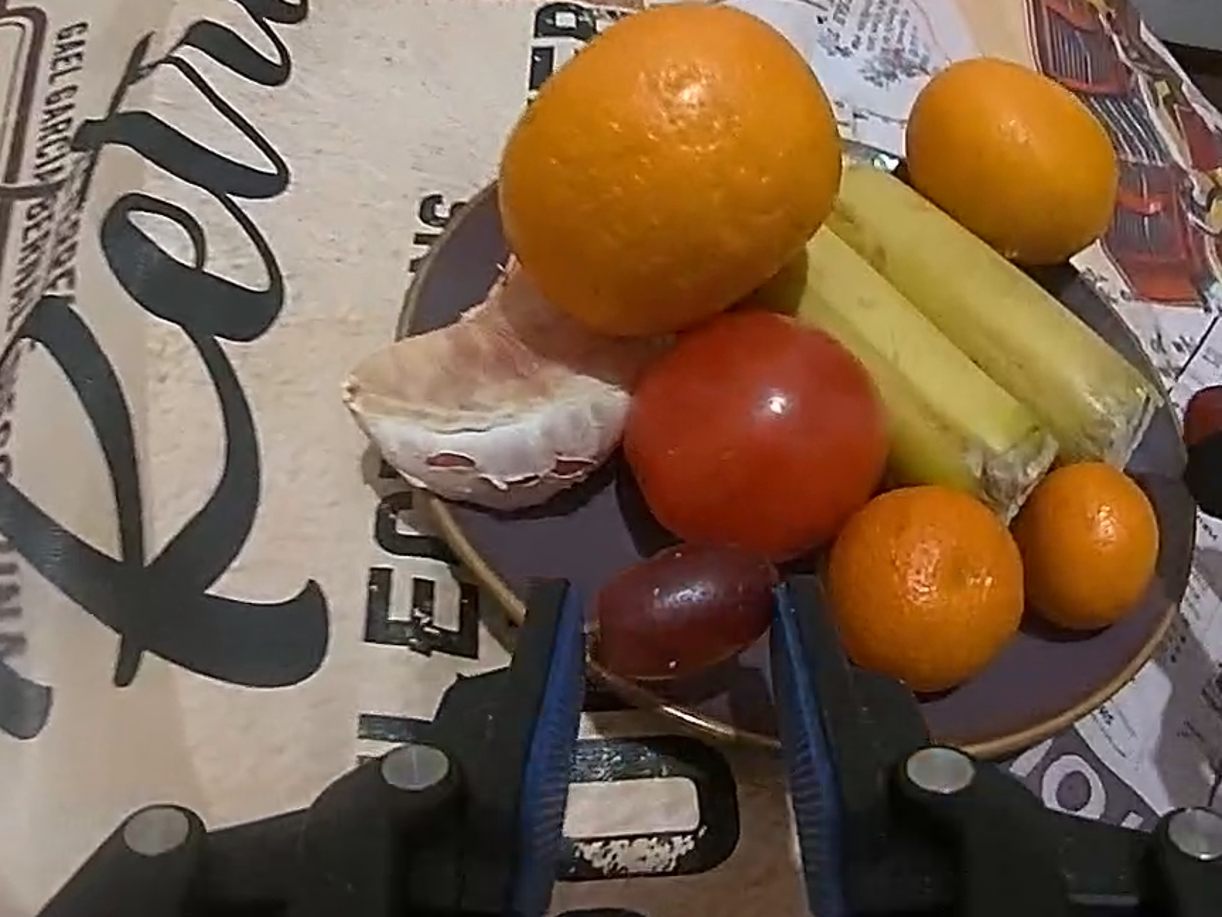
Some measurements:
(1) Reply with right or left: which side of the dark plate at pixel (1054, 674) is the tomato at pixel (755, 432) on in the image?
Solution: Left.
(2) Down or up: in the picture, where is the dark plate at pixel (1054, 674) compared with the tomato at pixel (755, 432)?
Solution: Down.
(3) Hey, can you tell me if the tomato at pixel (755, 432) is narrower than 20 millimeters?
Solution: No.
